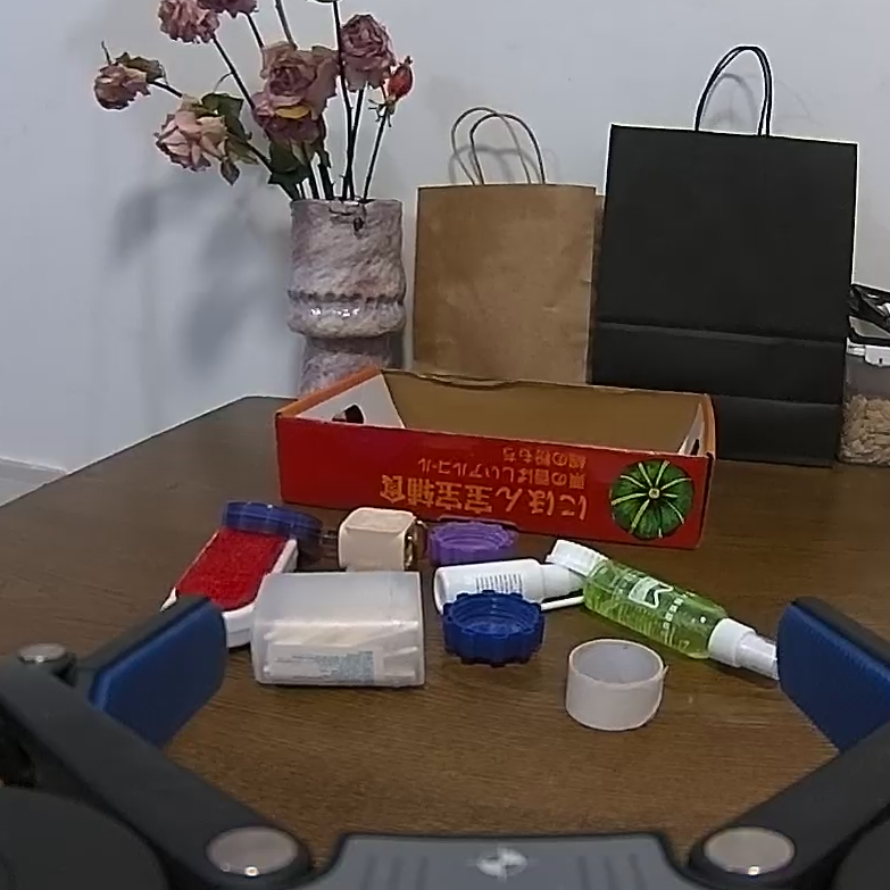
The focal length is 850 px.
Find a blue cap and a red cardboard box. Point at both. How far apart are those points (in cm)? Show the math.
Blue cap: at (487, 626), depth ≈ 42.3 cm
Red cardboard box: at (537, 457), depth ≈ 59.4 cm
Difference in the image plane ≈ 8.3 cm
Depth difference = 59.4 - 42.3 = 17.1 cm
Straight-line distance = √(difference in the image plane² + depth difference²) = √(8.3² + 17.1²) = 19.0 cm
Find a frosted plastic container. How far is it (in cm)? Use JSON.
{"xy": [322, 626], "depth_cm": 38.5}
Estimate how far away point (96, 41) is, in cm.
100.6
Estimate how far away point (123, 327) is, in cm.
108.4
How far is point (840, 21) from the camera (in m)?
0.830
